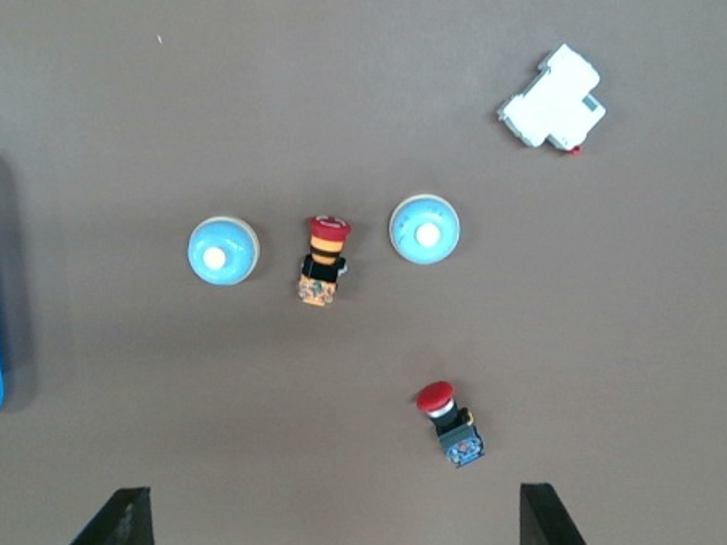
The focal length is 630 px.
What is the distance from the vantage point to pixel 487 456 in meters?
0.631

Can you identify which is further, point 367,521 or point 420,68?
point 367,521

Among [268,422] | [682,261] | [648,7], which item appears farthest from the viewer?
[268,422]

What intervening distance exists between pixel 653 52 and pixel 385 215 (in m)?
0.276

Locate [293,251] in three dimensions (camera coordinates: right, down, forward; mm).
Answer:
(-66, -20, 591)

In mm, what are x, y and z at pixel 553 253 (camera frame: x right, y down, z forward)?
(178, -18, 582)

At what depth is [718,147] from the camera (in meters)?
0.554

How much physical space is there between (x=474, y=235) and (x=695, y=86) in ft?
0.769

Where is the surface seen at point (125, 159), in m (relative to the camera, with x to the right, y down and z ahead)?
(-0.218, -0.104, 0.575)

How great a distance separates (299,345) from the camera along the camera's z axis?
2.005 feet

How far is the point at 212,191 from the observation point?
58.0cm

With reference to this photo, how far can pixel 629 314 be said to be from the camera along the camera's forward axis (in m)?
0.593

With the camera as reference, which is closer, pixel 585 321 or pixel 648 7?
pixel 648 7

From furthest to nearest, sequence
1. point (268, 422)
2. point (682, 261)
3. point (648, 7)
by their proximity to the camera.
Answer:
point (268, 422) → point (682, 261) → point (648, 7)

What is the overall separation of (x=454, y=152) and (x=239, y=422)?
338 millimetres

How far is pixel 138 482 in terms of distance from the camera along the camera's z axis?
0.650 metres

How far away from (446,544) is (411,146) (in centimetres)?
41.2

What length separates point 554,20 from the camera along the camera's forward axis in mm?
536

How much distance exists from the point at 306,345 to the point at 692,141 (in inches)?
15.90

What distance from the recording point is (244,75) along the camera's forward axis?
21.87 inches

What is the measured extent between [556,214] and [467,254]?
90 millimetres

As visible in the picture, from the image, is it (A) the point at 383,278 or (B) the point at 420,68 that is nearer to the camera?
(B) the point at 420,68

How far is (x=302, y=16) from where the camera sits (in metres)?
0.543
